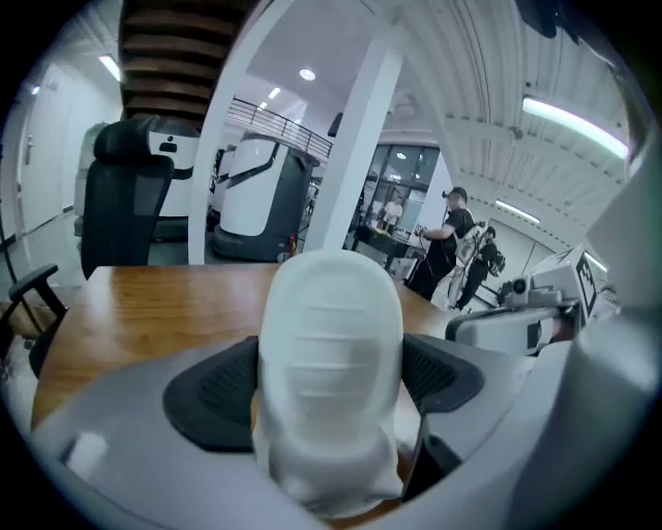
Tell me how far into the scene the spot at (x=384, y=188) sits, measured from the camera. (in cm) Around 636 centimetres.
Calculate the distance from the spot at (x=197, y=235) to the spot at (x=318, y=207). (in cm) Around 87 centimetres, point to point.
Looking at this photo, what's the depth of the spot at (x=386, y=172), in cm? 620 centimetres or so.
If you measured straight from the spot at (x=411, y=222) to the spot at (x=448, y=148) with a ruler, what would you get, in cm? My estimate is 399 centimetres.
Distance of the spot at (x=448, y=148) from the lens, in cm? I'd say 200 centimetres.
